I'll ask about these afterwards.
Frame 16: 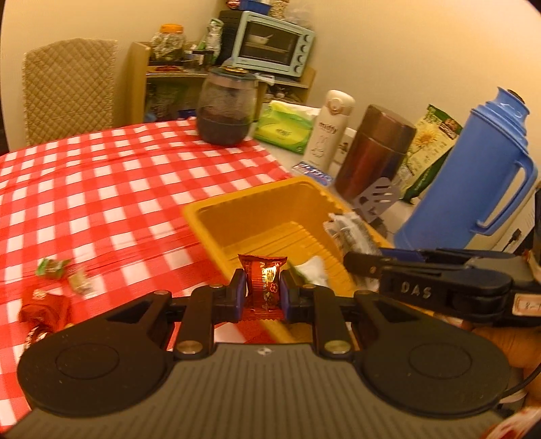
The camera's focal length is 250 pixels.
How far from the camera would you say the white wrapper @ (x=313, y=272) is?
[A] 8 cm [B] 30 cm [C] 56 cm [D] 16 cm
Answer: B
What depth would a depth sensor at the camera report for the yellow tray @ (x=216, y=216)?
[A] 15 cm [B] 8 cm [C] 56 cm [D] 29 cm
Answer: D
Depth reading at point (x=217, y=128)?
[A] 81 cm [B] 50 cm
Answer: B
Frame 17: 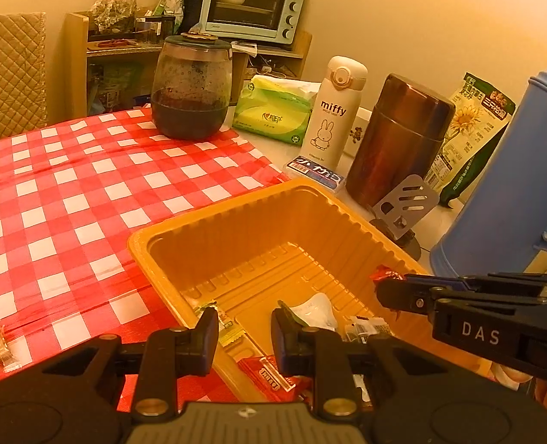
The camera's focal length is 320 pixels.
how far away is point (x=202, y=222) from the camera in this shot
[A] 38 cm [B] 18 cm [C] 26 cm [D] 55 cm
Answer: C
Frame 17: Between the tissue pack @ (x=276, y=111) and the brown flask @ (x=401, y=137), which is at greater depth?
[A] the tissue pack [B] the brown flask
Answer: A
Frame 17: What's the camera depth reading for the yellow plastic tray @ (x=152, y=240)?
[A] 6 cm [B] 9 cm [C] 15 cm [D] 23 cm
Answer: D
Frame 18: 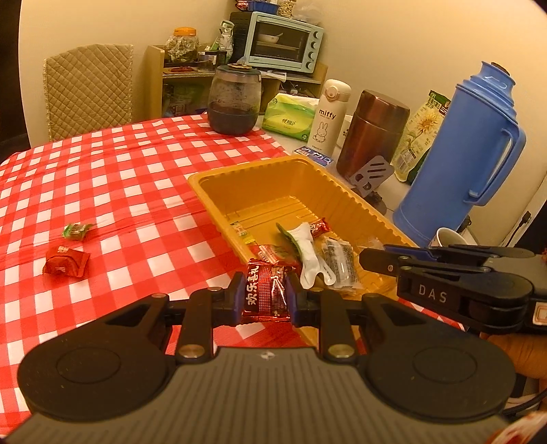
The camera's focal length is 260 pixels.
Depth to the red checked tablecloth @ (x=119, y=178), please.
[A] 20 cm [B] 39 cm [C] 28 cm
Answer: B
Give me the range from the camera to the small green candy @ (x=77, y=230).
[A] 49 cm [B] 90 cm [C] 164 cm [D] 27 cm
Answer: D
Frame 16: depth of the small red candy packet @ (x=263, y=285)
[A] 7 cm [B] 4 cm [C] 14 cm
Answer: C
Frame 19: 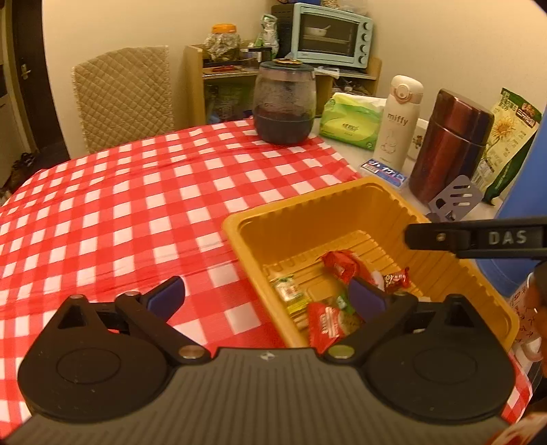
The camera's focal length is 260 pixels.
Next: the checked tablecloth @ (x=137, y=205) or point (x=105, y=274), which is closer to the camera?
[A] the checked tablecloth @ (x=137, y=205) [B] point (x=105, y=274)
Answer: B
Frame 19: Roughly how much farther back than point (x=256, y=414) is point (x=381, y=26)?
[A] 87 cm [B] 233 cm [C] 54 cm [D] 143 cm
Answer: A
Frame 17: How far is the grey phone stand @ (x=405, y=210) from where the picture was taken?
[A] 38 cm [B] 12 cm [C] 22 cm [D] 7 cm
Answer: A
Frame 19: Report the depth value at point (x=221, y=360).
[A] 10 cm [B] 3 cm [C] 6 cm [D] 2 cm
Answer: C
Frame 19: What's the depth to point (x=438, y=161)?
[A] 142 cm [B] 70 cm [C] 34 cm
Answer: C
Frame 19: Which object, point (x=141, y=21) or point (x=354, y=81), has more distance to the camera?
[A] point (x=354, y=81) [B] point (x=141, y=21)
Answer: A
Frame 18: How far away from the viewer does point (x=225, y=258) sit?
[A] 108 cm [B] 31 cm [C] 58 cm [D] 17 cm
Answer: B
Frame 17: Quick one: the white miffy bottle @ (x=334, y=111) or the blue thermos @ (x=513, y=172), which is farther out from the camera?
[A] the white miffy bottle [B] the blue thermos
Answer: A
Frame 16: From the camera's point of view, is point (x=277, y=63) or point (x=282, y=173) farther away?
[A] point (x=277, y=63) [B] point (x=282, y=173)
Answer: A
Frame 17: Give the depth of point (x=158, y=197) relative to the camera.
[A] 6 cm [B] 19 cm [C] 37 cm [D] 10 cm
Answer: C
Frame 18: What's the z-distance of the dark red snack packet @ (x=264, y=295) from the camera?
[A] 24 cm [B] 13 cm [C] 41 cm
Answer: B
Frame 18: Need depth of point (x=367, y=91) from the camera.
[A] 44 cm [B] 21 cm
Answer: A
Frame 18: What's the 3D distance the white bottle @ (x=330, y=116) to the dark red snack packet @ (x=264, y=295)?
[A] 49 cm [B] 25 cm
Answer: A
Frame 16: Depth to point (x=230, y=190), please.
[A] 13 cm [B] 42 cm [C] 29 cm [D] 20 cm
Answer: B
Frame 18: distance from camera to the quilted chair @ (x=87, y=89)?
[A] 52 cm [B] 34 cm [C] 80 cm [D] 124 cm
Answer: C
